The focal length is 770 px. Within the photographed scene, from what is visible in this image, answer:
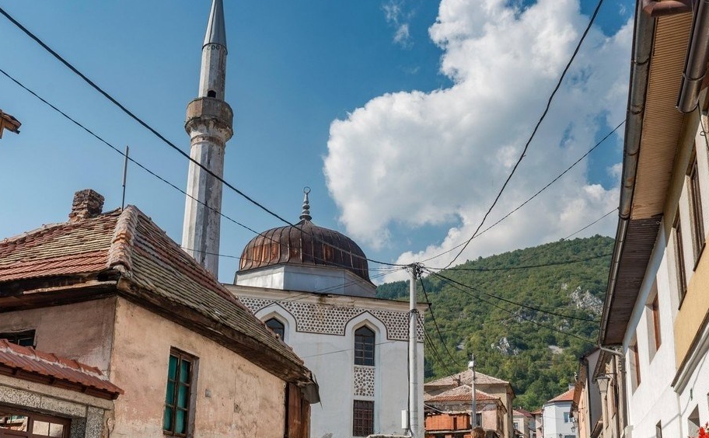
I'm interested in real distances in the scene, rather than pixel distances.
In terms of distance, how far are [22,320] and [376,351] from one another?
2293cm

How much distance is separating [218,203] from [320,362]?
26.7 feet

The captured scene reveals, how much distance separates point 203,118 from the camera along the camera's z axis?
33.0m

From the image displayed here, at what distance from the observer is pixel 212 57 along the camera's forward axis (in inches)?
1393

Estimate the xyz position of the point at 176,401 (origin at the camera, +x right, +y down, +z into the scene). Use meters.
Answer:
(-2.86, 2.92, 12.26)

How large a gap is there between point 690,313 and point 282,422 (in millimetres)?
9546

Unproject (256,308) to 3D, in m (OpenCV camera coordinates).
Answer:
(-4.20, 3.83, 32.84)

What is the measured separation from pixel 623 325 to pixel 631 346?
0.58 m

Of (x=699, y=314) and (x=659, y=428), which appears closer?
(x=699, y=314)

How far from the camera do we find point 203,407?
12962mm

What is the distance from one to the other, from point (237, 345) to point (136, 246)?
269 centimetres

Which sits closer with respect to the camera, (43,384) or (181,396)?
(43,384)

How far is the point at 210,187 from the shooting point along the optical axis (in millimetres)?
33048

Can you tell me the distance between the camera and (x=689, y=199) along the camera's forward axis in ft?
32.4

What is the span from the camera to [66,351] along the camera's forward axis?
10852 mm

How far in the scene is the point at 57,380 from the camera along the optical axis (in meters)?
8.96

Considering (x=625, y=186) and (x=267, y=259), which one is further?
(x=267, y=259)

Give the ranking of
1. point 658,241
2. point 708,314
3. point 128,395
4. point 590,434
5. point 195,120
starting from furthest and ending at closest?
point 590,434
point 195,120
point 658,241
point 128,395
point 708,314

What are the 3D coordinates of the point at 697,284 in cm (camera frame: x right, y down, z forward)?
(402, 77, 917)

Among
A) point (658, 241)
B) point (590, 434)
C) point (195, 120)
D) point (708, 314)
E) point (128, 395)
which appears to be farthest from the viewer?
point (590, 434)

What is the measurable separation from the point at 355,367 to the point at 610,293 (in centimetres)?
1793

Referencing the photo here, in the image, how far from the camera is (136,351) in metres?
11.1

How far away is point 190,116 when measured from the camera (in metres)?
33.3
